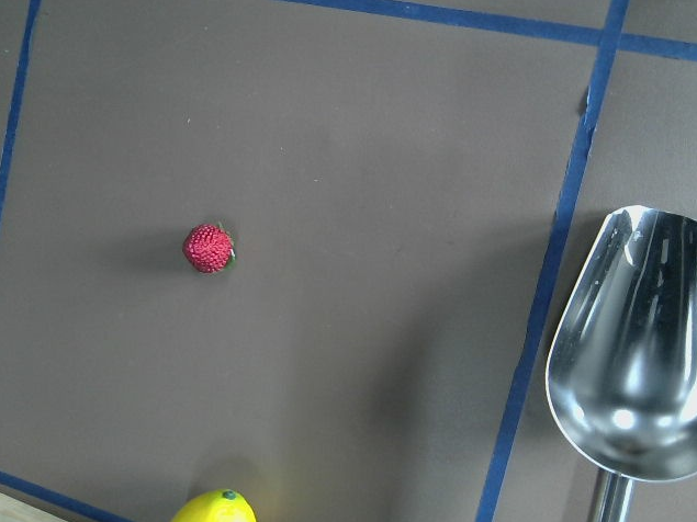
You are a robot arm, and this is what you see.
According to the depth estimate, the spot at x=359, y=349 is 33.4 cm from the camera.
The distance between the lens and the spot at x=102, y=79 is 36.5 cm.
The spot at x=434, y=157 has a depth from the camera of 31.9 cm.
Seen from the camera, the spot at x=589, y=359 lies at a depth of 28.2 cm.
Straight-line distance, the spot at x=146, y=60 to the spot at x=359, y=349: 25.0 cm.
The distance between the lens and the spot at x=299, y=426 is 34.5 cm.
